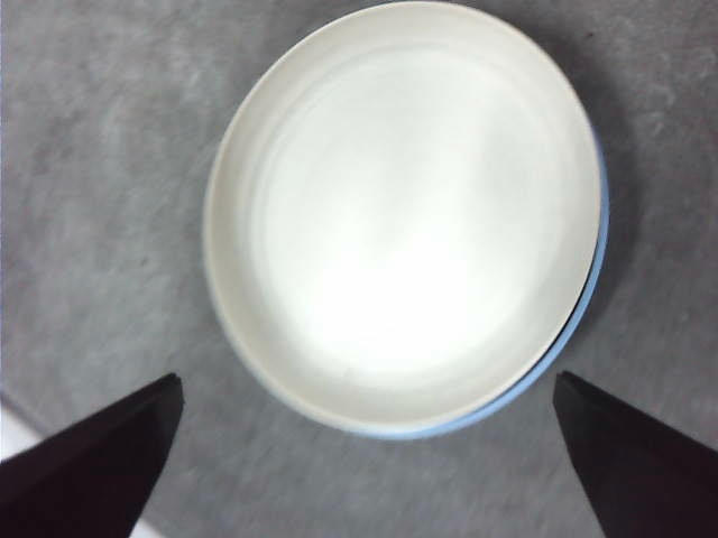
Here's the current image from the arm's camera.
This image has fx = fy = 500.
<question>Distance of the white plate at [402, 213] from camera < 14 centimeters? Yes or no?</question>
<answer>No</answer>
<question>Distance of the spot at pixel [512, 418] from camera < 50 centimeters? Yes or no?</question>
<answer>Yes</answer>
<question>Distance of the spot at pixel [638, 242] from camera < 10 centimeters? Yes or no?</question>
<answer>No</answer>
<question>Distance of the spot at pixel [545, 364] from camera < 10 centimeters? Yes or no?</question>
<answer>No</answer>
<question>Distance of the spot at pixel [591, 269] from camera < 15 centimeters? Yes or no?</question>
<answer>No</answer>
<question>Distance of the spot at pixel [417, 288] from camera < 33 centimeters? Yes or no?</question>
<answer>Yes</answer>
